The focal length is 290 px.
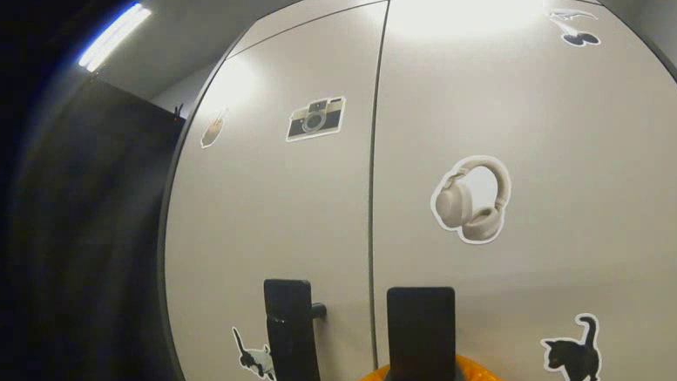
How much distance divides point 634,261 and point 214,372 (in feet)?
1.200

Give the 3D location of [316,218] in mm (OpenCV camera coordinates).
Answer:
(-15, 21, 192)

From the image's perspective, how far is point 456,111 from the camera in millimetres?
170

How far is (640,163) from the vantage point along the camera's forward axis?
97mm

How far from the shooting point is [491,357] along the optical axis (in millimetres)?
109

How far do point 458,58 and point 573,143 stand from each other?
11.6 centimetres

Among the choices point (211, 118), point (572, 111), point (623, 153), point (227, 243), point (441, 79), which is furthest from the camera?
point (211, 118)

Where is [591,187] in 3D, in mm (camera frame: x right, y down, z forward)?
(141, -11, 112)

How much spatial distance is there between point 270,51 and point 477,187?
0.322 metres

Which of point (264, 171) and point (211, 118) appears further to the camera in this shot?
point (211, 118)

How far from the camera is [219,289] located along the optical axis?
22.3cm

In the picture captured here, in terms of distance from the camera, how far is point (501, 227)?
0.433 ft

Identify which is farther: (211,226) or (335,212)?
(211,226)

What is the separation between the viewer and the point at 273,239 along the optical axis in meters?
0.205

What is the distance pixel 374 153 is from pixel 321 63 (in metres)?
0.143

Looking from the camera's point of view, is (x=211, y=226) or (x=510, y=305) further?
(x=211, y=226)

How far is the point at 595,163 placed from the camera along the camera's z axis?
4.52 inches

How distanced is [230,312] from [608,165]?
0.310 metres

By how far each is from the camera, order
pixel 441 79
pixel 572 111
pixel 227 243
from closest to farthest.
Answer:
pixel 572 111 → pixel 441 79 → pixel 227 243

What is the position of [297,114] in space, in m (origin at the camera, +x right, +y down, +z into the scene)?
(-0.039, -0.075, 0.238)

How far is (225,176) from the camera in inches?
10.19

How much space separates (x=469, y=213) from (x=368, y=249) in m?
0.066

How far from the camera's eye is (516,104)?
15.2cm
